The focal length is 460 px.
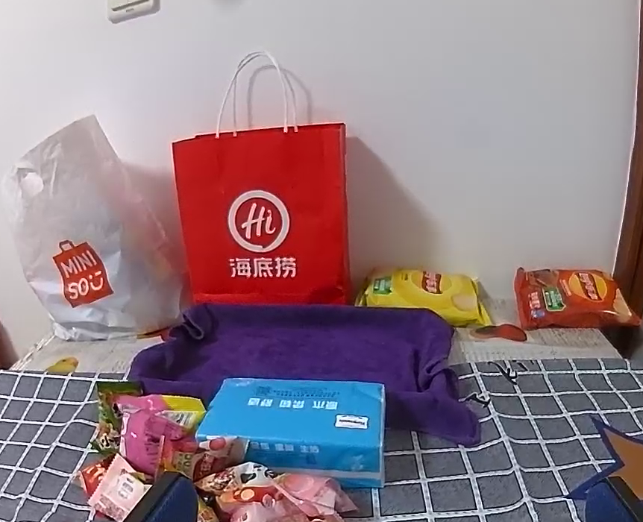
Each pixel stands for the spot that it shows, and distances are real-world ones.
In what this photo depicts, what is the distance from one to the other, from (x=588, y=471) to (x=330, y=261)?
40.3 cm

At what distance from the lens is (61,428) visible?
43.8cm

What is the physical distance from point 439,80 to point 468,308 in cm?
33.1

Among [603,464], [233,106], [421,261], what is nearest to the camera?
[603,464]

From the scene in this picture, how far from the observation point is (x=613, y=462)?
33.3cm

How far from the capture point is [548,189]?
64.8 centimetres

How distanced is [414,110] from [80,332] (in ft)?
1.958

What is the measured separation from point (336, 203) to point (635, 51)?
1.737 feet

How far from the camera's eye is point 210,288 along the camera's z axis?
25.63 inches

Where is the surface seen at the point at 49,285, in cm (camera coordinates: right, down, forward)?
(-42.3, 1.7, 62.4)

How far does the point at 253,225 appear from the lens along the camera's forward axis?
60.9 centimetres

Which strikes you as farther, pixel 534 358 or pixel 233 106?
pixel 233 106

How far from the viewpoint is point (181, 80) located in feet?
2.114

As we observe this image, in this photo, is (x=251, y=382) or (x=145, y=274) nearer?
(x=251, y=382)

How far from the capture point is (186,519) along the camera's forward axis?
0.311 ft

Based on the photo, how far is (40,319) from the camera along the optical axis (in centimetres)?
82.7

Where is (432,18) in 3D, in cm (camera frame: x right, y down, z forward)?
(14.0, -35.3, 57.9)

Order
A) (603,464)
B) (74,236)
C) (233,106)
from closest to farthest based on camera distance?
(603,464) → (74,236) → (233,106)

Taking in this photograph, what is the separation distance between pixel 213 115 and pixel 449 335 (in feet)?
1.522

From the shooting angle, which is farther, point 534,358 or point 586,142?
point 586,142

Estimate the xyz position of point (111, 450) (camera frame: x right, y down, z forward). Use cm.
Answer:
(-21.4, 17.4, 39.3)

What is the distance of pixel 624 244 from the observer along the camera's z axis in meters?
0.643

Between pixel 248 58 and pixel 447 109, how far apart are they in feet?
0.975
